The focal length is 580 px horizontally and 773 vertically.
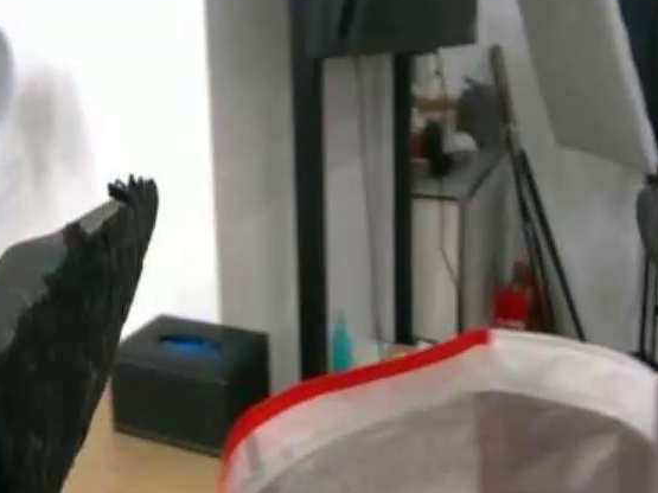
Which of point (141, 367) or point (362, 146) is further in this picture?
point (362, 146)

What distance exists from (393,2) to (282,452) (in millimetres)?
859

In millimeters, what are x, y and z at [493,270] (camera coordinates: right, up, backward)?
(791, -85, -2753)

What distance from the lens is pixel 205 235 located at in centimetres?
90.3

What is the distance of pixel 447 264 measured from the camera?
194.6 centimetres

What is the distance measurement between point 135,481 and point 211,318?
0.218m

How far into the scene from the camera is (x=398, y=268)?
4.933 feet

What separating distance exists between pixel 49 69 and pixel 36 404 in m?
1.014

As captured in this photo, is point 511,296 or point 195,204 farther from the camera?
point 511,296

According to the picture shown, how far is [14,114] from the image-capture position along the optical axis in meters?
1.028

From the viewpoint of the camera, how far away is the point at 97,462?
81.2 cm

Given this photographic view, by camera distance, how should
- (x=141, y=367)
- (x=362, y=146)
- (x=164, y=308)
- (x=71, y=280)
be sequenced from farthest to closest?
(x=362, y=146) > (x=164, y=308) > (x=141, y=367) > (x=71, y=280)

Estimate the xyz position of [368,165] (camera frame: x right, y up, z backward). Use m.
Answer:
(0.092, 0.143, -1.340)

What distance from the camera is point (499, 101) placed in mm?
2622

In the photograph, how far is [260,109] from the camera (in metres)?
0.959

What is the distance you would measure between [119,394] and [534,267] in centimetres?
236.4

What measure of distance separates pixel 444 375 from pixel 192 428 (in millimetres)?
570

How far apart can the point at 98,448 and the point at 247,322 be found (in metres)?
0.265

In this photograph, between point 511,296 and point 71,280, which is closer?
point 71,280

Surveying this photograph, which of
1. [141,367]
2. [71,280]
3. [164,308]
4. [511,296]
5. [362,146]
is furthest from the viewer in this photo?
[511,296]

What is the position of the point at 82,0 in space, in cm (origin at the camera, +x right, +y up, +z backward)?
(-39.2, 29.4, -91.3)

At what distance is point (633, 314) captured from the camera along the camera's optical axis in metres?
2.859

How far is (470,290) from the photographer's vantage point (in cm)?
215.8
